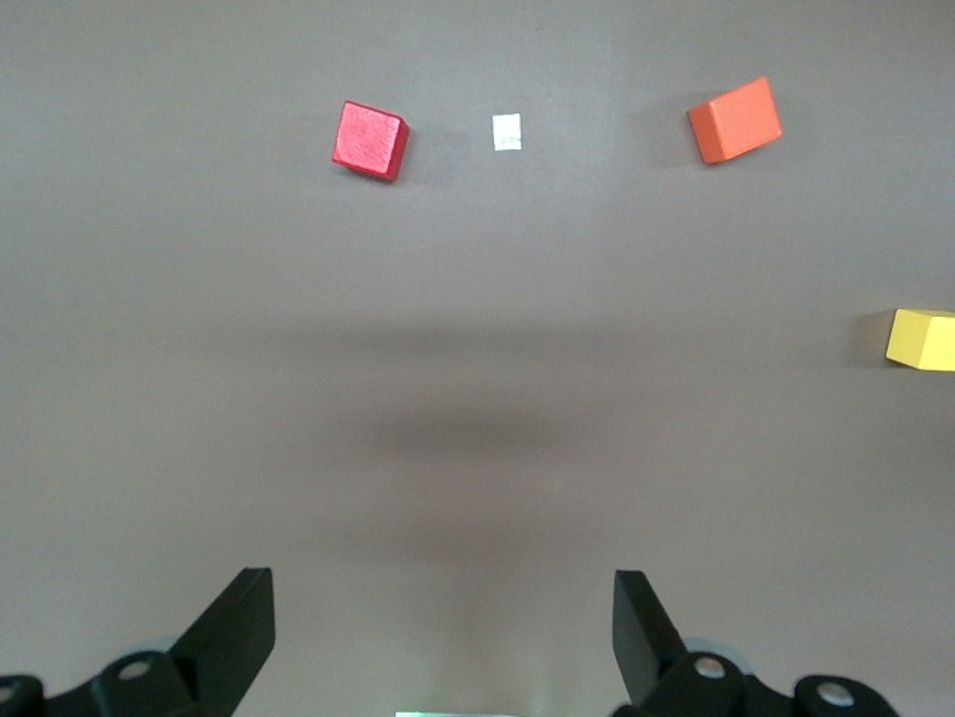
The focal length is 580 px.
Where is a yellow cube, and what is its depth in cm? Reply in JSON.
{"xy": [922, 335], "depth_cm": 52.7}
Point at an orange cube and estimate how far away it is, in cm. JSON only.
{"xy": [737, 120], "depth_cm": 47.5}
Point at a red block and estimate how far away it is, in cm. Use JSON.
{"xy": [373, 135], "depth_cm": 47.8}
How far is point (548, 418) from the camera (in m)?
0.589
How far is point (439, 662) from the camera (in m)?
0.664
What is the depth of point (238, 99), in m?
0.507
